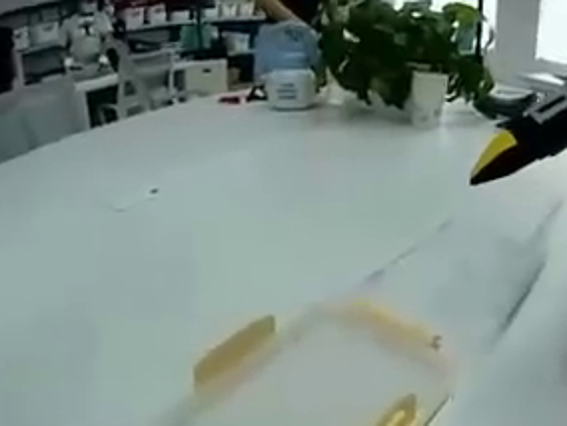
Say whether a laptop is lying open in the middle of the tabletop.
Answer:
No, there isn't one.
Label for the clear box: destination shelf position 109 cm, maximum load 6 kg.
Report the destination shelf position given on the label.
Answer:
The destination shelf position is 109 cm.
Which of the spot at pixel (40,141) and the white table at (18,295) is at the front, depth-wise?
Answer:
The white table at (18,295).
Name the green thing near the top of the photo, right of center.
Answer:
A leafy plant
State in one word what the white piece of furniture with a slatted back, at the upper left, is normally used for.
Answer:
Sitting
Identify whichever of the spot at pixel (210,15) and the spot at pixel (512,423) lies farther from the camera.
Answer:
The spot at pixel (210,15).
